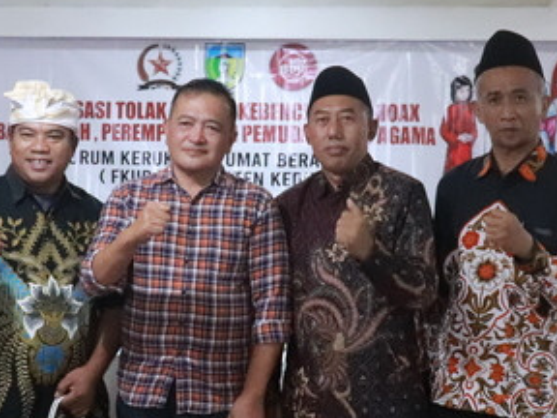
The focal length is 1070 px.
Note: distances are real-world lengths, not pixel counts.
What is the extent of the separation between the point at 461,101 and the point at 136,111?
1.68 meters

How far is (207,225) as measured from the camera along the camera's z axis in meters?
2.27

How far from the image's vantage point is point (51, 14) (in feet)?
18.4

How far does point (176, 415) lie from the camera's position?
2271 millimetres

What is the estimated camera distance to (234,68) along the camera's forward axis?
558cm

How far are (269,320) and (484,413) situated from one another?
480mm

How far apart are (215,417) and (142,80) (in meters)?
3.57

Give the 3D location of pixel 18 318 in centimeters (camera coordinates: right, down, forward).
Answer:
(-56, 23, 228)

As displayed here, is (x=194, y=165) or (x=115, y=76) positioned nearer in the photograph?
(x=194, y=165)

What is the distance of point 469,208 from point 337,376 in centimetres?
46

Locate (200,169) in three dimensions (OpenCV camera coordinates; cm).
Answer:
(-17, -8, 228)

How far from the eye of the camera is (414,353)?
2286 millimetres

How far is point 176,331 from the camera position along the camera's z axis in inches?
89.2

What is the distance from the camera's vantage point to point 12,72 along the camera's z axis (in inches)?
223

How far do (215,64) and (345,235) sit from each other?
142 inches

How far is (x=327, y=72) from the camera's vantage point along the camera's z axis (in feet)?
7.62

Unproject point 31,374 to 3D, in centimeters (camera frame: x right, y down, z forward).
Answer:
(-53, 35, 228)

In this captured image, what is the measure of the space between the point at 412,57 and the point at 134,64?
1449mm

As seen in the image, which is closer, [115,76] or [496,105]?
[496,105]

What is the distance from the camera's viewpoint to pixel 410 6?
18.2 feet
